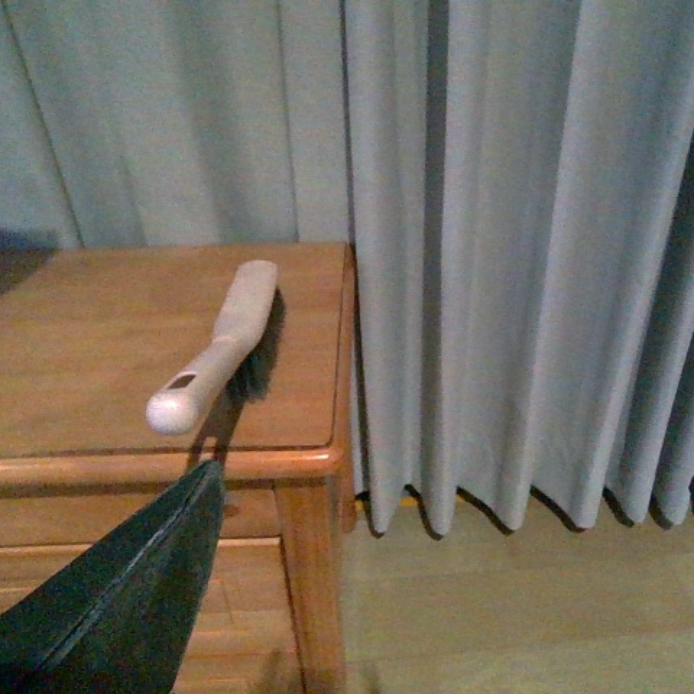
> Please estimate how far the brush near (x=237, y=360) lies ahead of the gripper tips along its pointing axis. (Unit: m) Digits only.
0.253
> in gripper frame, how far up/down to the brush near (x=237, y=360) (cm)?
12.6 down
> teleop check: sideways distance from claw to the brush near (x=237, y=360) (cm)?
12.1 to the left
